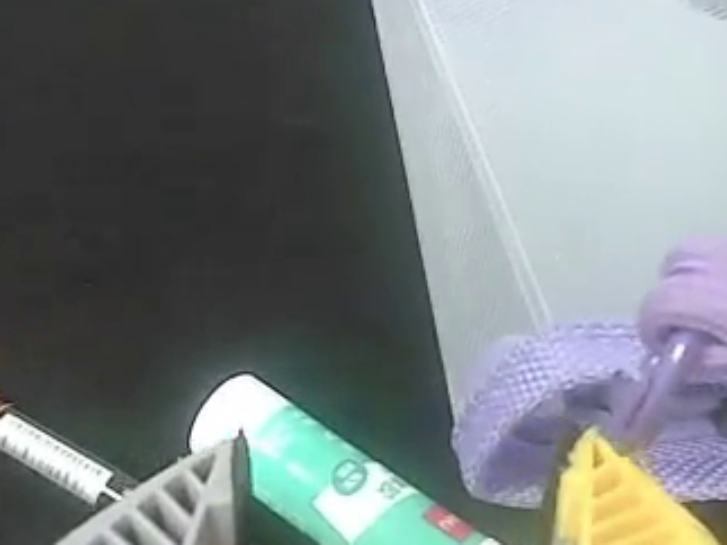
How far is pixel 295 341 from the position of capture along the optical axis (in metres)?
0.248

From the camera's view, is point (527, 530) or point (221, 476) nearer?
point (221, 476)

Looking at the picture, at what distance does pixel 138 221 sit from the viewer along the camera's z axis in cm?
27.3

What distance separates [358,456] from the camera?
0.690ft

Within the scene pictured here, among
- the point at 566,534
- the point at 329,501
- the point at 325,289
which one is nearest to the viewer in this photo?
the point at 566,534

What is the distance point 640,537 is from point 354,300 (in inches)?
5.96

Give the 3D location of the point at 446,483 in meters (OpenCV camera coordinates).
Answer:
(0.018, 0.046, 0.222)

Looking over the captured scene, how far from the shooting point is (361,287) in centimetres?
25.9

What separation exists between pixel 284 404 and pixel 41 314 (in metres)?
0.074

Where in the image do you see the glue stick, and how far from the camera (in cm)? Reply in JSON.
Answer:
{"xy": [377, 516], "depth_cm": 20.0}

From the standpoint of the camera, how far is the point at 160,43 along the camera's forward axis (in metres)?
0.320

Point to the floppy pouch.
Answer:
(604, 174)

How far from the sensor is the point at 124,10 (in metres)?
0.330

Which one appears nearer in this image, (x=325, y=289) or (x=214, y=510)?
(x=214, y=510)

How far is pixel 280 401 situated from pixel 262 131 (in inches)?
4.07

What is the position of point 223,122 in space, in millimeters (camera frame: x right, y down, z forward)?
(-40, -43, 297)

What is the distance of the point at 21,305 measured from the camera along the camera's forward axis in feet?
0.835

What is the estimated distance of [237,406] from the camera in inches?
8.48

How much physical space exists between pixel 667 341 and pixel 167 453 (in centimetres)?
14.4
